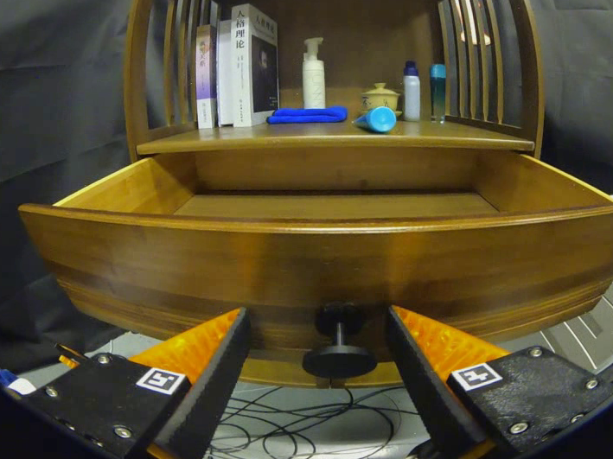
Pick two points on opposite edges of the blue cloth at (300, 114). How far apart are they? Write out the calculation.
True size ≈ 14.2 cm
Endpoints: (270, 115), (347, 114)
Size in pixels = sqrt((347 - 270)^2 + (115 - 114)^2) = 77 px
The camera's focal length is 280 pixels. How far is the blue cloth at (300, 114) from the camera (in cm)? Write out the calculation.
Distance from the camera = focal length * true size / size in pixels = 280 * 14.2 / 77 = 51.6 cm
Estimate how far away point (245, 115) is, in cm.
46.8
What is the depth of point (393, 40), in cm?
56.7
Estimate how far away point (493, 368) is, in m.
0.061
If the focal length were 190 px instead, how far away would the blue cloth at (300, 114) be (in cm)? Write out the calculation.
Distance from the camera = focal length * true size / size in pixels = 190 * 14.2 / 77 = 35.0 cm
